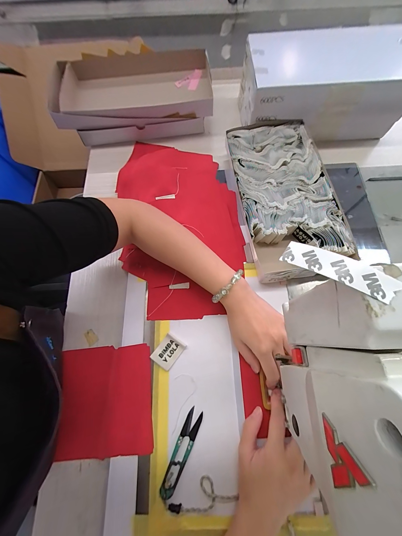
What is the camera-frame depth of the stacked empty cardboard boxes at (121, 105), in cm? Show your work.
Edge pixels: (48, 104), (213, 93)
True size across the view ≈ 38.8 cm
Size in the image = sqrt((213 - 48)^2 + (104 - 93)^2) = 165 px
Focal length ≈ 210 px
Depth = focal length * true size / size in the image = 210 * 38.8 / 165 = 49.4 cm
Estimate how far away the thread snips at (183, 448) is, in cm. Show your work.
Edge pixels: (201, 412), (165, 502)
True size across the view ≈ 13.4 cm
Size in the image = sqrt((201 - 165)^2 + (502 - 412)^2) = 97 px
Depth = focal length * true size / size in the image = 210 * 13.4 / 97 = 29.0 cm
